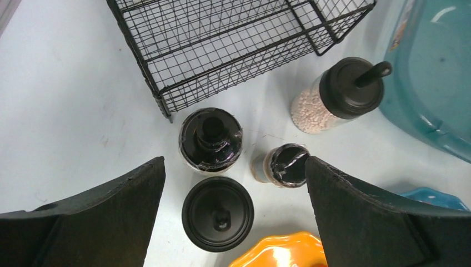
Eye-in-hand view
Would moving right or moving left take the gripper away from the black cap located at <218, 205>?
right
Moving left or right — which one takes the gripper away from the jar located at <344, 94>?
left
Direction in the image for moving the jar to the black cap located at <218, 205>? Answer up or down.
down
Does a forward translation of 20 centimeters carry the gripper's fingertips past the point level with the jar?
Yes.
